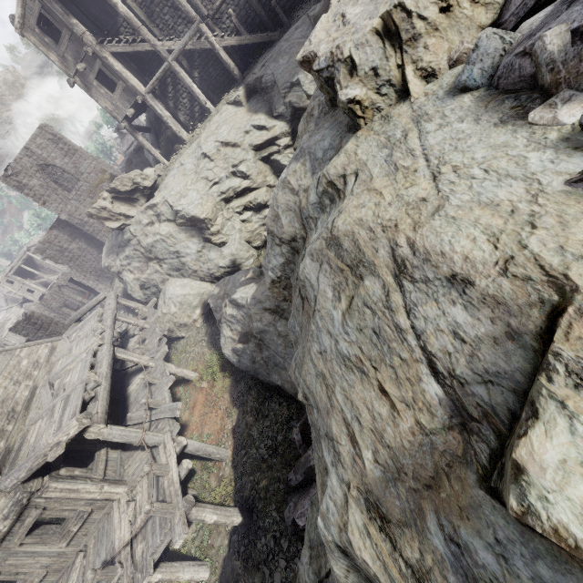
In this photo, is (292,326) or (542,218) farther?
(292,326)

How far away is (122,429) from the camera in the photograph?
8.73 metres

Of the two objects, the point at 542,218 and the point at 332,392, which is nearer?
the point at 542,218

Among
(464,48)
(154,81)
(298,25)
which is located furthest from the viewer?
(154,81)

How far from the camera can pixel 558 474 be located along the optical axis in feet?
3.12

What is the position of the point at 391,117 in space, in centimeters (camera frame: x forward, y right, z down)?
(274, 94, -164)

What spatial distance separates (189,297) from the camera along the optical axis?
16.1 m

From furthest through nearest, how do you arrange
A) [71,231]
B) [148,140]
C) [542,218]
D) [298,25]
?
[71,231]
[148,140]
[298,25]
[542,218]

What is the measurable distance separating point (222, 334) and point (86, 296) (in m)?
44.3

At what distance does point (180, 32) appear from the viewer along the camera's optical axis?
16281 millimetres

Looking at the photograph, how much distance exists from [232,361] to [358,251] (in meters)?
9.84

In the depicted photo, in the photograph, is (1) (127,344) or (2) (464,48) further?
(1) (127,344)

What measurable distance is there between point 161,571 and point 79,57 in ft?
73.6

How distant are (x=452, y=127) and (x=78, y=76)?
21288mm

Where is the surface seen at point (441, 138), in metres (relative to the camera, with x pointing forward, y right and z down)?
(2.20, 1.13, -1.16)

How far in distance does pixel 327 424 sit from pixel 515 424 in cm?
133

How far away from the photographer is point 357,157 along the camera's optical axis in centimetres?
281

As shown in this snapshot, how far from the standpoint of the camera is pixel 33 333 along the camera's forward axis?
62.3ft

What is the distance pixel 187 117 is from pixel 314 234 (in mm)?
20355

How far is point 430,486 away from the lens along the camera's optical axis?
5.19ft

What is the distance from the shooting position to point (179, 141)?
1919 cm

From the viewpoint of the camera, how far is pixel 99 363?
10930 millimetres

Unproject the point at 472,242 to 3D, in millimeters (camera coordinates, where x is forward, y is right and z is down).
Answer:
(1519, 942, -254)
